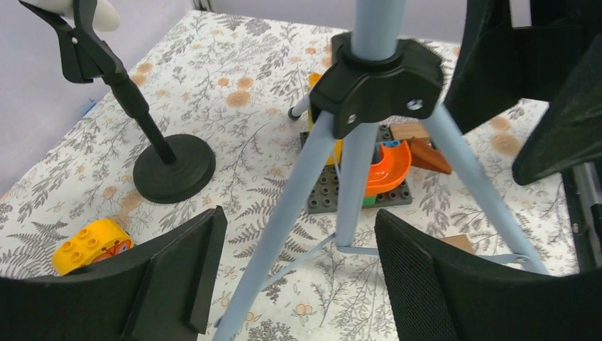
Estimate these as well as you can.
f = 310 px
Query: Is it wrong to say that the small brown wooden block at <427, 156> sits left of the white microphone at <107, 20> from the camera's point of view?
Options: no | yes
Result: yes
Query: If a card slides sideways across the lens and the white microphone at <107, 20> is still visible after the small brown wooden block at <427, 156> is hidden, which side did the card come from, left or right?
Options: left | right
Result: right
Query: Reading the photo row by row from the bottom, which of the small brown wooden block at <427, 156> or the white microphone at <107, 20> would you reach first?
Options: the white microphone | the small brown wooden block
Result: the small brown wooden block
